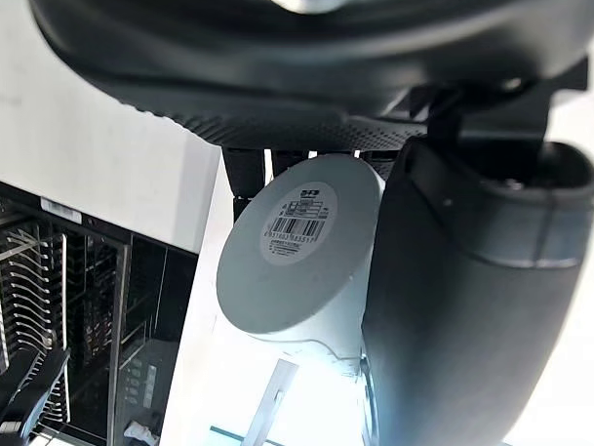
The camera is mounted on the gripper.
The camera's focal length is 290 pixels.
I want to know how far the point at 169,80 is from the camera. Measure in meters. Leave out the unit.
0.051
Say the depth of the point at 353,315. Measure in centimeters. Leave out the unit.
8.0
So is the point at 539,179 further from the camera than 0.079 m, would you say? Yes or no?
No.
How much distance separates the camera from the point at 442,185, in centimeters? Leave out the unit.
4.4
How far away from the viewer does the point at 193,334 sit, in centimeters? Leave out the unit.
39.6
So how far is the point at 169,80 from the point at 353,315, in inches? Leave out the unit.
2.7
